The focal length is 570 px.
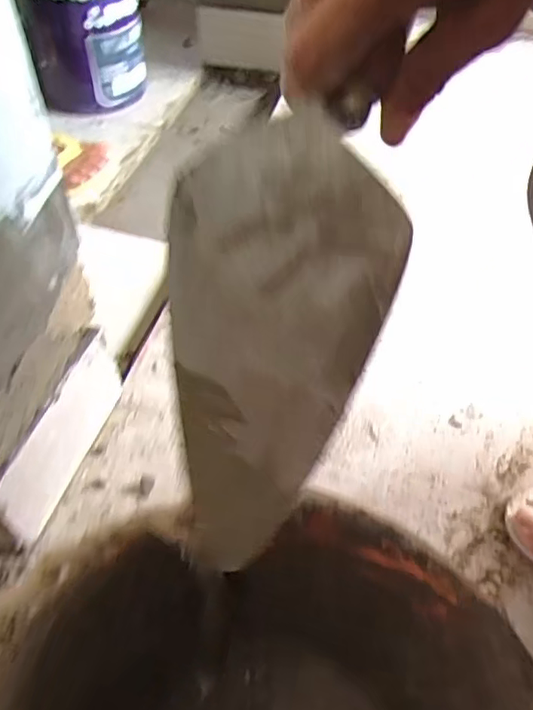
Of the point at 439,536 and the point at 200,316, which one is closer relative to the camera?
the point at 200,316

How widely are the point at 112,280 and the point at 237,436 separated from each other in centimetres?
56.4

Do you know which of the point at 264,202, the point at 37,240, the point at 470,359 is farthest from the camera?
the point at 470,359

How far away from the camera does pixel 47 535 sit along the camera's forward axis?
1.591 feet

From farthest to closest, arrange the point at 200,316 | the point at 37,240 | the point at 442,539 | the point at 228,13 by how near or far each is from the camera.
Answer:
the point at 228,13
the point at 442,539
the point at 37,240
the point at 200,316

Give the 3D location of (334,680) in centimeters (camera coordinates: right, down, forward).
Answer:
(4.3, 20.4, 37.0)

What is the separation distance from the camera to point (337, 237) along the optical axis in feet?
0.629

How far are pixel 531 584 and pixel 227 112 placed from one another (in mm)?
816

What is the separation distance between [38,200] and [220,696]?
1.071 ft

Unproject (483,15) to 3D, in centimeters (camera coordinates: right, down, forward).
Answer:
(8.5, -13.3, 21.5)

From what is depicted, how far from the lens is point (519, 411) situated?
608 mm

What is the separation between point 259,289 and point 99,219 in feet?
2.054

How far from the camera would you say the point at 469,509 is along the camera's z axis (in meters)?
0.504

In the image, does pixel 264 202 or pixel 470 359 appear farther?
pixel 470 359

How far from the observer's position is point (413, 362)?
595 millimetres

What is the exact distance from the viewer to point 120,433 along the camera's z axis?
0.547 metres

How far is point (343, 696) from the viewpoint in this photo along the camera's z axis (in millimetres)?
366

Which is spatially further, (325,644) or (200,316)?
(325,644)

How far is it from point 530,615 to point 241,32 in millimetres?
876

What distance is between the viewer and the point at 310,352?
20.5 cm

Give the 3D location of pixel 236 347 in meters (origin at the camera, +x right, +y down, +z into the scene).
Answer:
(-0.011, -0.003, 0.219)

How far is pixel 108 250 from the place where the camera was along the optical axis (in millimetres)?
724

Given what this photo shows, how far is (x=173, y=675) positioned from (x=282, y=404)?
0.803 ft
